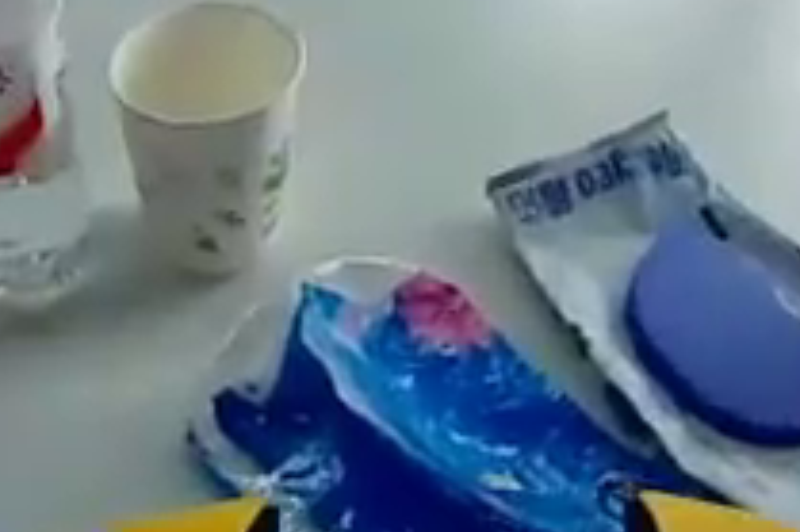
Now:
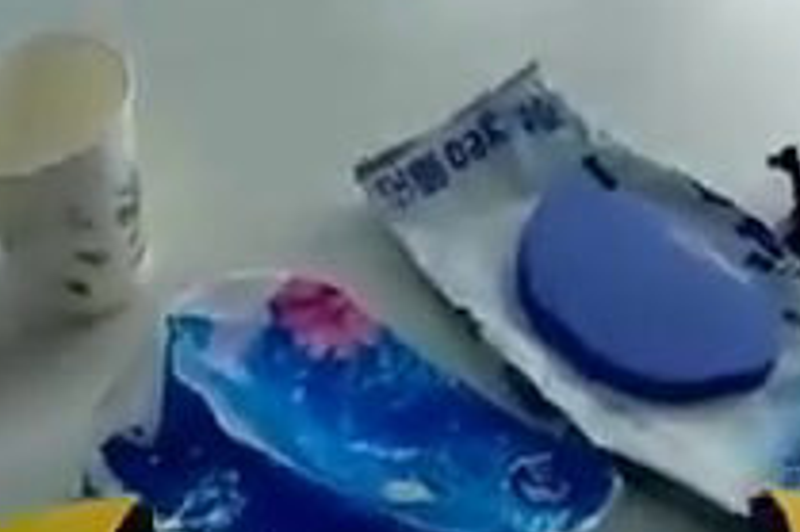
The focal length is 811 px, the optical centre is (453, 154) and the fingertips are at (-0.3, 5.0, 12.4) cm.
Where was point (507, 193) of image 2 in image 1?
[627, 227]
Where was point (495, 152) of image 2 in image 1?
[621, 187]
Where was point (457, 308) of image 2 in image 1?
[569, 324]
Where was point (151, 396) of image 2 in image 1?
[271, 357]
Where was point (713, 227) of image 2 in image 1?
out of view
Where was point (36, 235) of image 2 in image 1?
[183, 186]
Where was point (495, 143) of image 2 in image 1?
[622, 179]
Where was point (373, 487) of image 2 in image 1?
[473, 476]
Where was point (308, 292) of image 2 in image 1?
[431, 288]
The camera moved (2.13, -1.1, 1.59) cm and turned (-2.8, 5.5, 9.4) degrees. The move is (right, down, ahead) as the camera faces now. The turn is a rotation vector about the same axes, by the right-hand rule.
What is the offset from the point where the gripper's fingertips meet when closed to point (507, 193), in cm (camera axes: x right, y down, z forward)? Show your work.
Match in image 1: (627, 227)
Lens distortion: too large to triangulate
Estimated depth ≈ 32.7 cm
Right of the camera = (x - centre x) * depth / focal length = (507 - 453) * 32.7 / 811 = 2.2 cm
Down from the camera = (y - centre y) * depth / focal length = (193 - 154) * 32.7 / 811 = 1.6 cm
Offset = (right, down, depth) - fingertips = (2.2, 1.6, 32.7) - (-0.3, 5.0, 12.4) = (2.5, -3.4, 20.3) cm
Would closing now pinch that exact spot? no
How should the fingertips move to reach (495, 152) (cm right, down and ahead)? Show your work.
Match in image 1: (621, 187)
Lens distortion: too large to triangulate
Estimated depth ≈ 33.4 cm
Right of the camera = (x - centre x) * depth / focal length = (495 - 453) * 33.4 / 811 = 1.7 cm
Down from the camera = (y - centre y) * depth / focal length = (152 - 154) * 33.4 / 811 = -0.1 cm
Offset = (right, down, depth) - fingertips = (1.7, -0.1, 33.4) - (-0.3, 5.0, 12.4) = (2.0, -5.1, 21.0) cm
Would closing now pinch that exact spot? no
